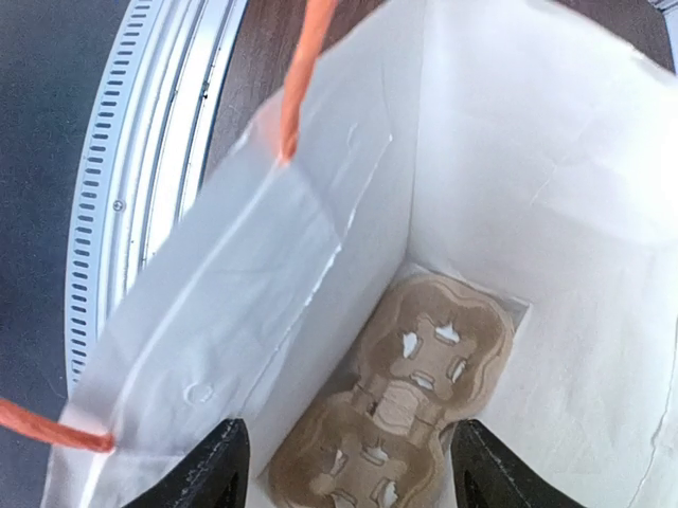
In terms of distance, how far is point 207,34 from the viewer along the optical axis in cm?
28.5

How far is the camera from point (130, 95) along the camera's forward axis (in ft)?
0.91

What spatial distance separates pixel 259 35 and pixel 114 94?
0.15 m

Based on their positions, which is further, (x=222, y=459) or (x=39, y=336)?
(x=39, y=336)

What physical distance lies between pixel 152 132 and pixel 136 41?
0.10 meters

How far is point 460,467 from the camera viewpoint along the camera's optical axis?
0.291 ft

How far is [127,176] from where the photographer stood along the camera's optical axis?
28.1 cm

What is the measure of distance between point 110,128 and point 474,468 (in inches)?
14.32

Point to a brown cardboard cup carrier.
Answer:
(408,407)

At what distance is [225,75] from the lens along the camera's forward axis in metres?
0.29

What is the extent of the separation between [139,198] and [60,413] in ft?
0.83

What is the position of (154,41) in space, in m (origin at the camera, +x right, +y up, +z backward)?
(-0.185, 0.204, -0.275)

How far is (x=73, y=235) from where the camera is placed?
0.899 ft

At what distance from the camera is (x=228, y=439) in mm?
80

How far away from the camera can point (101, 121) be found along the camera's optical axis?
27.2cm

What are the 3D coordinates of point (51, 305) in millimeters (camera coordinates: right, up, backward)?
(-291, -54, -272)

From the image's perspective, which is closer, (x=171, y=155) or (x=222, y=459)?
(x=222, y=459)
